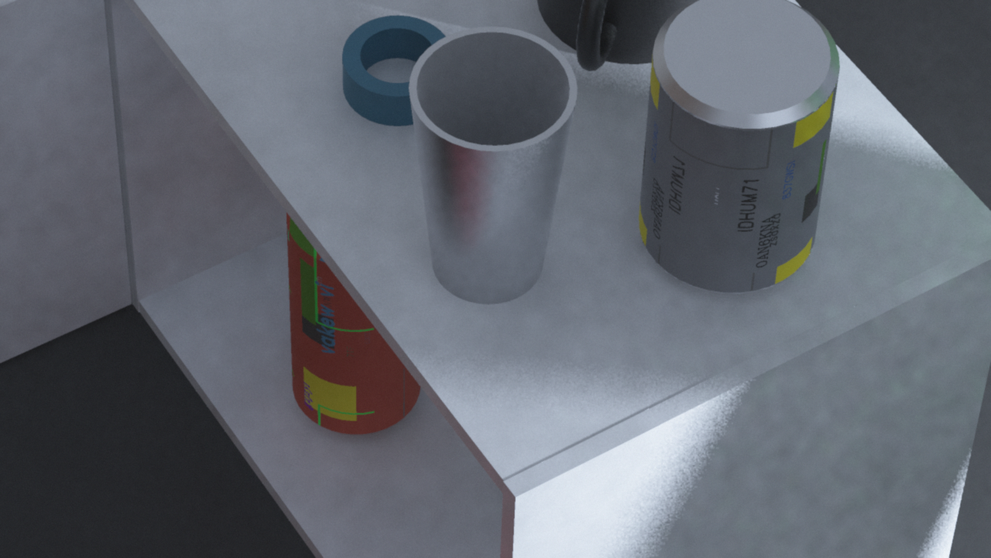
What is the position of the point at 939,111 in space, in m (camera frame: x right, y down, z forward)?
(0.233, -0.088, 1.847)

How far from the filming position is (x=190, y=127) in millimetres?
1671

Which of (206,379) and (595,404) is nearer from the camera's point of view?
(595,404)

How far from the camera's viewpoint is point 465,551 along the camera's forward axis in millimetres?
1652

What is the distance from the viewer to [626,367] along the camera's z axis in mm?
1426

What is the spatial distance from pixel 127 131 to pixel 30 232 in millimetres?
70

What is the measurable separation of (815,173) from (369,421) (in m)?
0.346

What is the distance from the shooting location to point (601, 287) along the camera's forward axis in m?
1.452

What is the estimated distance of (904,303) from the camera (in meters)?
1.451

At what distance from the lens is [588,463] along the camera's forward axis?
54.96 inches

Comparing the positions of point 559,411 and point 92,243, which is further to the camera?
point 92,243

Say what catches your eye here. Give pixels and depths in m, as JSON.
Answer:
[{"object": "cup", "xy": [488, 184], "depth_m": 1.375}]

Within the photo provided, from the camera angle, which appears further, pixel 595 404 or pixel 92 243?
pixel 92 243

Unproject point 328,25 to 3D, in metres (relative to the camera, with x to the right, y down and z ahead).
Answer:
(-0.073, -0.111, 1.542)

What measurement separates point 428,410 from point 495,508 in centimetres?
6.6

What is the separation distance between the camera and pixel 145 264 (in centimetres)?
172.5

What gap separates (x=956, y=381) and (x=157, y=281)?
427mm

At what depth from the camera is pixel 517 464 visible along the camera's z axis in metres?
1.394
